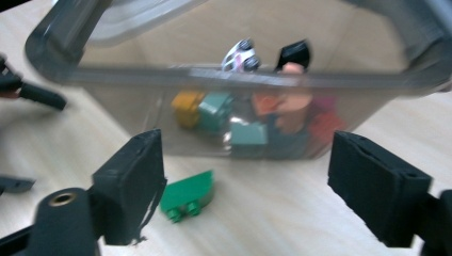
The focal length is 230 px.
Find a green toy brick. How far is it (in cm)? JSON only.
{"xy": [187, 195], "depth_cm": 18.1}
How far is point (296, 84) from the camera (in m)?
0.11
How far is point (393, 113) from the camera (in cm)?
26.0
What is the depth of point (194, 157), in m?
0.23
